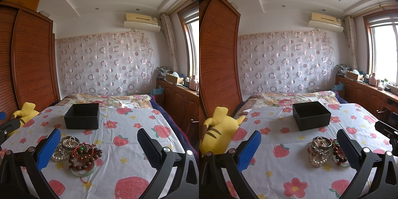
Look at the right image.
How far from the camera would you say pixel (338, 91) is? 189.9cm.
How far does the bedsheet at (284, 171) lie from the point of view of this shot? 18.3cm.
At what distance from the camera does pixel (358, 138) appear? 27.5cm.
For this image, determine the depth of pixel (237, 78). 108.0cm.
